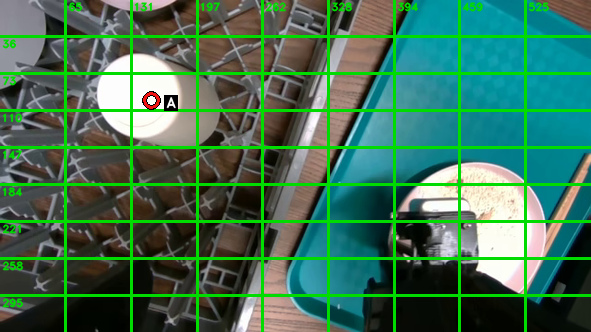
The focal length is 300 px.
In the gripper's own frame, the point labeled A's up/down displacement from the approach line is 0.025 metres up.
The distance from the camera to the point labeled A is 0.197 metres.
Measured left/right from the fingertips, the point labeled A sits 0.095 metres to the left.
